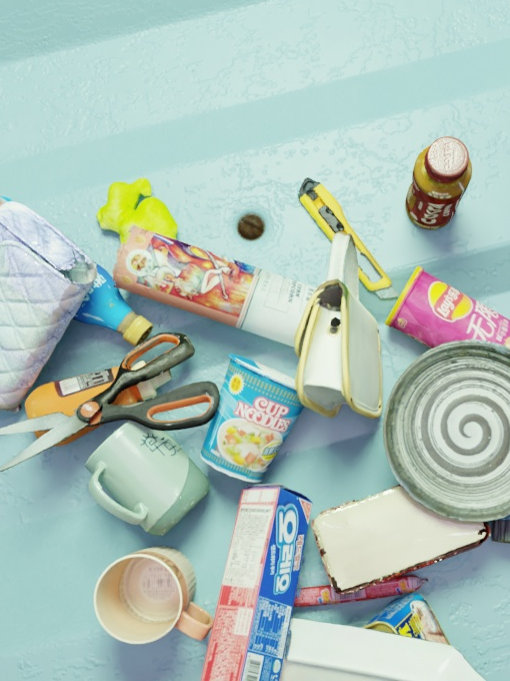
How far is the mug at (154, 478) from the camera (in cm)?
92.6
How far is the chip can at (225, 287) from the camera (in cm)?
95.8
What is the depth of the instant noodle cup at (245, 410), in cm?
94.6
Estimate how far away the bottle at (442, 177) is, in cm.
93.2
